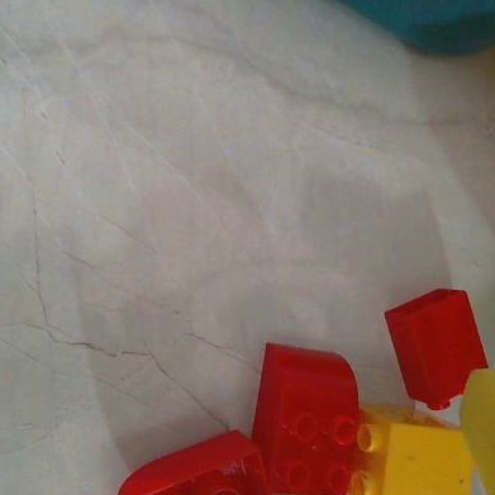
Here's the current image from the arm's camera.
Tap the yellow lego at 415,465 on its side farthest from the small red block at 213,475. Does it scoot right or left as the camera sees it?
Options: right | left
left
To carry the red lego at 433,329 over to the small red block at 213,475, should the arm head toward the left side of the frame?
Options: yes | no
yes
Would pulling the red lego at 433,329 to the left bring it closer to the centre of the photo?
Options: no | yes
yes
